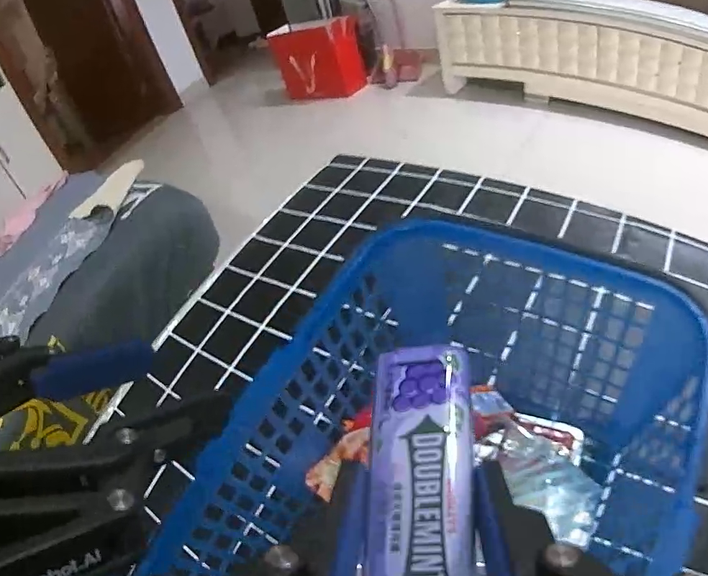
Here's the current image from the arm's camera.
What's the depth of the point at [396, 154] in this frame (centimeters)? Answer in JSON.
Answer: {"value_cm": 135.8}
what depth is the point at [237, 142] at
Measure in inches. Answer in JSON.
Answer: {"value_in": 71.4}
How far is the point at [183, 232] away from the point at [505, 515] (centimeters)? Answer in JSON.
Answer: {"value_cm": 69.4}
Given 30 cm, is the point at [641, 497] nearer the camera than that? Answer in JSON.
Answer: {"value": true}
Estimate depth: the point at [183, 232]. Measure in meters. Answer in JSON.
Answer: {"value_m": 0.685}
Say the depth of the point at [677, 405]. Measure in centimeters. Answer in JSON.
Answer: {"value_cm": 14.3}
